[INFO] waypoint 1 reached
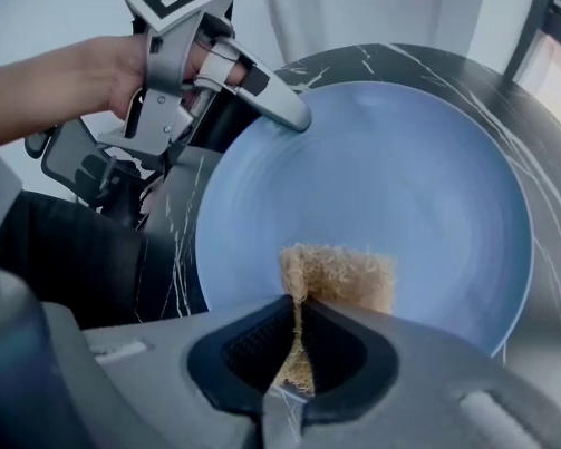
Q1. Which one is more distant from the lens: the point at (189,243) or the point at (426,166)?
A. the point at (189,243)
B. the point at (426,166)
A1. A. the point at (189,243)

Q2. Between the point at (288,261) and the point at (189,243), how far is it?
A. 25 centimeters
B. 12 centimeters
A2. B. 12 centimeters

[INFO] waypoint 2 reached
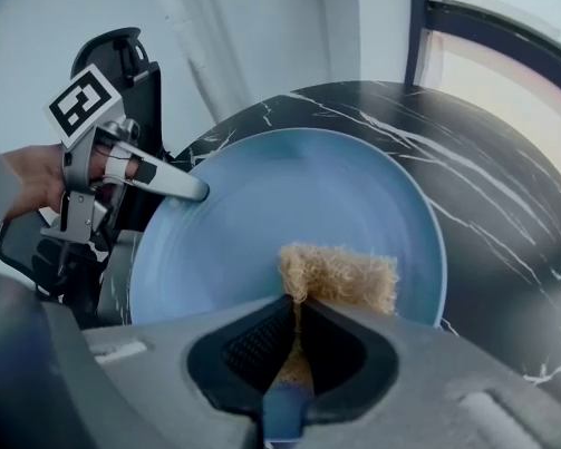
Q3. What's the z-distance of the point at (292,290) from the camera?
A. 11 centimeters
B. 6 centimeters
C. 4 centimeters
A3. A. 11 centimeters

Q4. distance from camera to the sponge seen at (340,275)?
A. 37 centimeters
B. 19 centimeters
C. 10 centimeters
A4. C. 10 centimeters

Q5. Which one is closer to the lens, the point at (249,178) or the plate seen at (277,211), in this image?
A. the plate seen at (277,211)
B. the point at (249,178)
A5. A. the plate seen at (277,211)

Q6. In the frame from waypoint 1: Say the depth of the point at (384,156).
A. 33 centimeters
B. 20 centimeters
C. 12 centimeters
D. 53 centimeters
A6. C. 12 centimeters

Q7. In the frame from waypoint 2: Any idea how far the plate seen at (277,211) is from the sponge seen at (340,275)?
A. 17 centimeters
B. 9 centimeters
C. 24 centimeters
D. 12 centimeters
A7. B. 9 centimeters

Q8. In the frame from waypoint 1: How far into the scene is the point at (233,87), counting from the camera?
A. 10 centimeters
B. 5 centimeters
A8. A. 10 centimeters

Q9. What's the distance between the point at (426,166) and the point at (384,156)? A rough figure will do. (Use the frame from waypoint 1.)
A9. 4 centimeters.

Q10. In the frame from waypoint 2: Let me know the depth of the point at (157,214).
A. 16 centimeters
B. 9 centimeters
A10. A. 16 centimeters

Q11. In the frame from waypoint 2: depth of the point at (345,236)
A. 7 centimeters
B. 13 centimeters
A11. B. 13 centimeters

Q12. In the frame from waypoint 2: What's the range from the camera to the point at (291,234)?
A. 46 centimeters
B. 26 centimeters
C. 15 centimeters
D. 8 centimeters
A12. C. 15 centimeters

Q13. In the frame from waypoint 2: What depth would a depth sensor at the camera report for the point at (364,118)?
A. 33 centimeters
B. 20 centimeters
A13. B. 20 centimeters

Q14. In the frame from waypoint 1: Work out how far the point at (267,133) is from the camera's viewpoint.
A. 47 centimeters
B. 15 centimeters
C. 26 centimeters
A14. B. 15 centimeters

